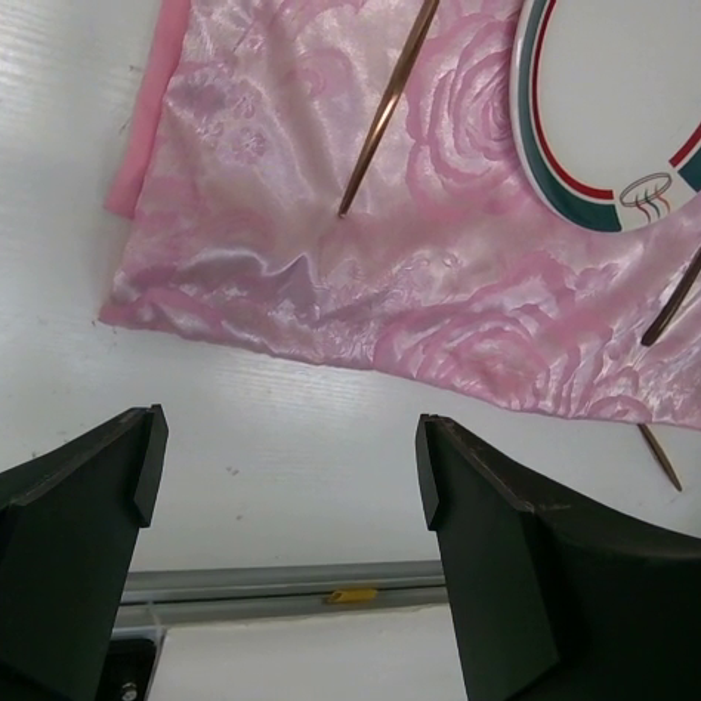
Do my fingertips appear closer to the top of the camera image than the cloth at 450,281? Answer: No
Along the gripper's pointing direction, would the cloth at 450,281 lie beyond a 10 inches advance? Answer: No
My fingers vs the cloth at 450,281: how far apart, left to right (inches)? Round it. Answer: right: 4
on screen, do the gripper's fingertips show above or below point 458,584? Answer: Above
